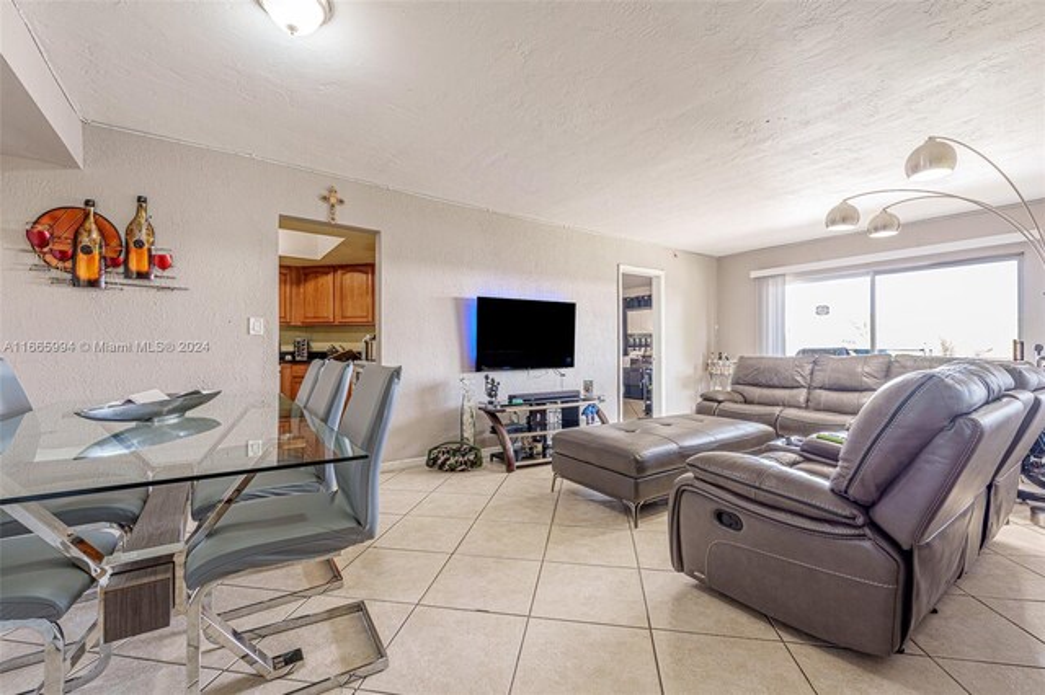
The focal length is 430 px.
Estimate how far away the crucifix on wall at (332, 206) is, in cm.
339.3
